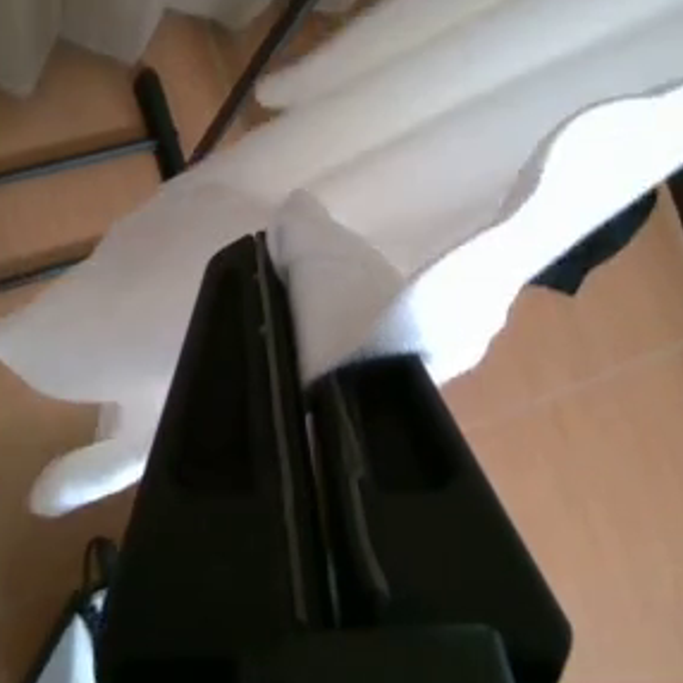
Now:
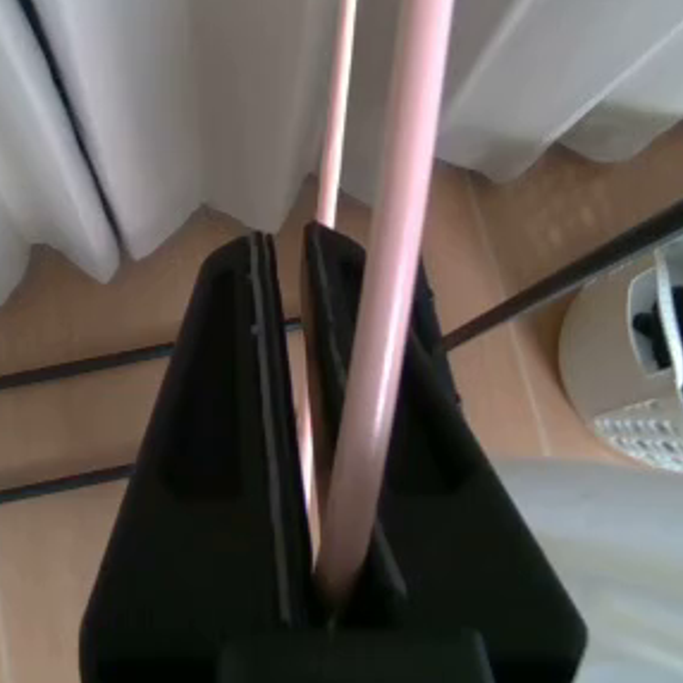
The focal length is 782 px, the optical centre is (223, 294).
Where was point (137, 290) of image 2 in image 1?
out of view
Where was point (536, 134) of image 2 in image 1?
out of view
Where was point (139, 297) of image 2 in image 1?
out of view
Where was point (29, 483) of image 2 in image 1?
out of view
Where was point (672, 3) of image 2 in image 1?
out of view
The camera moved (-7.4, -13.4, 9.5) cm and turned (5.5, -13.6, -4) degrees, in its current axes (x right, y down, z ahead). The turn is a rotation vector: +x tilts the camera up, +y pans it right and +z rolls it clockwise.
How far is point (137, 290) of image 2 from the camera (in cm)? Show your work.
Match in image 1: out of view, so can't triangulate
Estimated depth ≈ 120.3 cm
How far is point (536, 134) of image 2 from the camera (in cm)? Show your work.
Match in image 1: out of view, so can't triangulate
Estimated depth ≈ 107.3 cm
